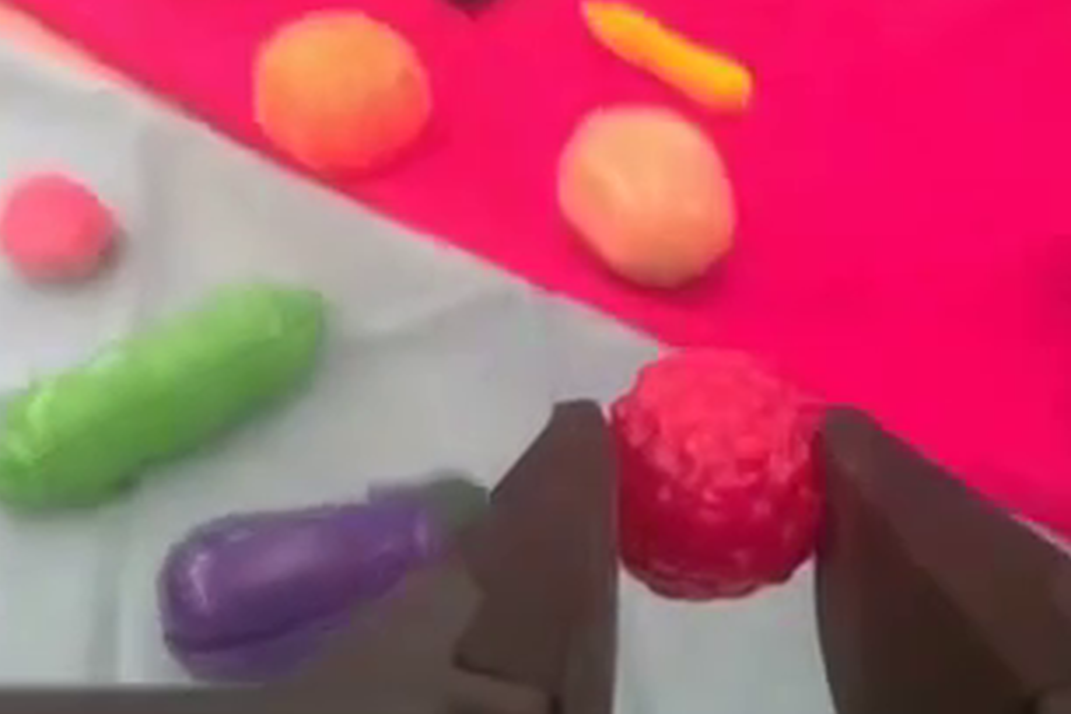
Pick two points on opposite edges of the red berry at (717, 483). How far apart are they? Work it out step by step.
True size ≈ 2.3 cm
Endpoints: (713, 350), (722, 595)
Size in pixels = √((722 − 713)² + (595 − 350)²) = 245 px
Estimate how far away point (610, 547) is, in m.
0.087
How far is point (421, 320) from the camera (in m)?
0.309
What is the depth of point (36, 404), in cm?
27.1
